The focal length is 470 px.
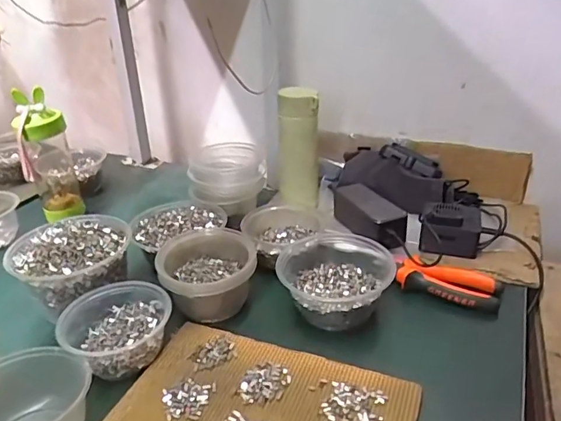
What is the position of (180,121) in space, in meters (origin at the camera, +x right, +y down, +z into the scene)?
(-0.223, -0.199, 1.044)

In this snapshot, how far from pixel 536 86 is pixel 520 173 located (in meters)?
0.147

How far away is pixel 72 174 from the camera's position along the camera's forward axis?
0.829 m

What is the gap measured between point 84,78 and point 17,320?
66.6 cm

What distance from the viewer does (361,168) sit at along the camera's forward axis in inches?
30.92

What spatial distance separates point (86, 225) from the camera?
1.986 ft

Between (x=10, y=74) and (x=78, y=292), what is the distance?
0.938m

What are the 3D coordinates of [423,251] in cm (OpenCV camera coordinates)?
(19.5, 5.5, 64.0)

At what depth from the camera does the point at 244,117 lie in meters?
0.929

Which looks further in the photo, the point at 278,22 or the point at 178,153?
the point at 178,153

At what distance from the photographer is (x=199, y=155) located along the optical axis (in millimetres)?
790

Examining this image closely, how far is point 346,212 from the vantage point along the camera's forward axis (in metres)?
0.708

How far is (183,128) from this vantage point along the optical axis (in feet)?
3.432

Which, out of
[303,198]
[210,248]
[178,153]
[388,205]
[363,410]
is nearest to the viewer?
[363,410]

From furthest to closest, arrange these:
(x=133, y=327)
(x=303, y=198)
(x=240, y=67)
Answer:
(x=240, y=67) → (x=303, y=198) → (x=133, y=327)

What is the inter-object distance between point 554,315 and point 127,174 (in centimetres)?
81.3

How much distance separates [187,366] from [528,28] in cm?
60.1

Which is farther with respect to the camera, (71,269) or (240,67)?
(240,67)

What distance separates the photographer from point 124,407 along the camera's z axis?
44.9 centimetres

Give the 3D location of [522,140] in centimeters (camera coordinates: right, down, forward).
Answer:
(43.6, -12.7, 84.5)

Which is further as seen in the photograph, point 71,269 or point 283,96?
point 283,96

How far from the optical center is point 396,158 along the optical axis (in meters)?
0.756

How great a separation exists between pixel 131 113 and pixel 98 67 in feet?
0.498
